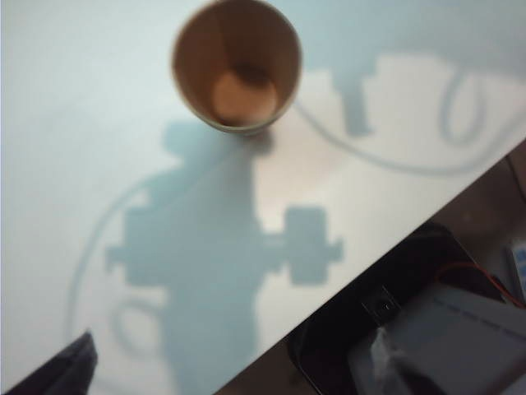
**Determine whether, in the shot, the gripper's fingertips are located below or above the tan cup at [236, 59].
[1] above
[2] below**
2

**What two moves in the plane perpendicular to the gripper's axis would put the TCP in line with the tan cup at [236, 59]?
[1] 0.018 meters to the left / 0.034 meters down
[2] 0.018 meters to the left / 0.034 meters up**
2

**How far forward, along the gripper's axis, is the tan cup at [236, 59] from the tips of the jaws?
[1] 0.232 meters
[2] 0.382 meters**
1

